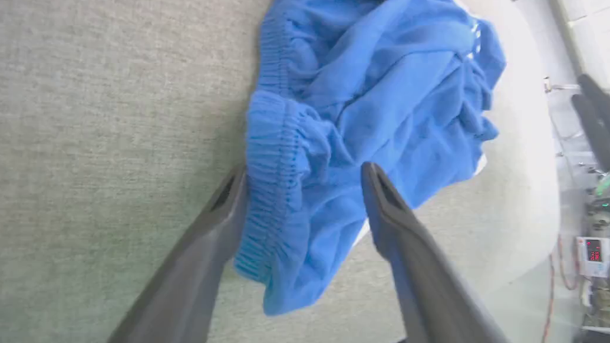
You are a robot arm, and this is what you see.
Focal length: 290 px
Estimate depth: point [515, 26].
0.433 m

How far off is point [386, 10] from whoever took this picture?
0.149 m

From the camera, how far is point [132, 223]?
0.113 m

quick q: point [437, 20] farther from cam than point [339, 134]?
yes

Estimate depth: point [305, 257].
0.113 m

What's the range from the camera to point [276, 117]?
0.103 m

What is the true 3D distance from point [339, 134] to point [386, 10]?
0.078 m

